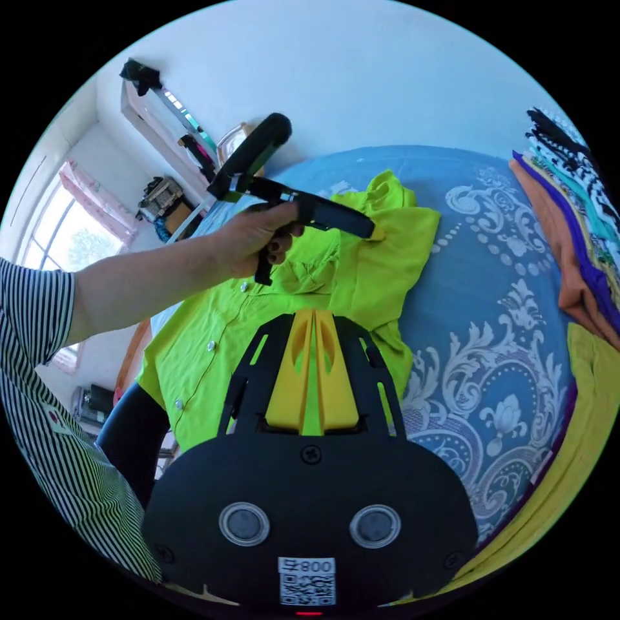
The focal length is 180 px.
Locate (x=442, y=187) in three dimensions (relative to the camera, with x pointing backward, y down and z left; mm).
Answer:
(-379, -385, -388)

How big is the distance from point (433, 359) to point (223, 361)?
458 millimetres

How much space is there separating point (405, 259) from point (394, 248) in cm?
3.5

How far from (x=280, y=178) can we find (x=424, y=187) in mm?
902

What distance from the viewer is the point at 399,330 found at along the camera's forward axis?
11.29 inches

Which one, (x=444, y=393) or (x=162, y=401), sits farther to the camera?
(x=162, y=401)

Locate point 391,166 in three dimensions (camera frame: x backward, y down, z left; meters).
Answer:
(-0.520, -0.573, -0.302)

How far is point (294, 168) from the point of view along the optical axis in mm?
957

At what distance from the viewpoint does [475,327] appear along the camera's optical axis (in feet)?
0.740

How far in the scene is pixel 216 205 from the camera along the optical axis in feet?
4.850

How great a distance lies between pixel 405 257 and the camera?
13.16 inches

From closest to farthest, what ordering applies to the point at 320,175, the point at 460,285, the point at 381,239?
the point at 460,285 < the point at 381,239 < the point at 320,175

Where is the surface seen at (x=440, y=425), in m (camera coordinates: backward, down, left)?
(-0.196, 0.155, -0.182)

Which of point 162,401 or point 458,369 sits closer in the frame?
point 458,369

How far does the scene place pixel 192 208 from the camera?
9.062ft

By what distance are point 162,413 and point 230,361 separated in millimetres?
524

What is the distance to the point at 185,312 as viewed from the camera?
0.647m

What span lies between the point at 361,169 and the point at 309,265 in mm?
541

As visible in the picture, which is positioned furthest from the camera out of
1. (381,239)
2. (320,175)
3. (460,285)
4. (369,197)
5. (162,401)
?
(320,175)

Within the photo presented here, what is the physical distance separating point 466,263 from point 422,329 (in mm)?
173

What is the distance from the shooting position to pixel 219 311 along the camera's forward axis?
0.546 metres

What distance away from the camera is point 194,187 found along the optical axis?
2.173 meters

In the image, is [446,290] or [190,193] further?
[190,193]
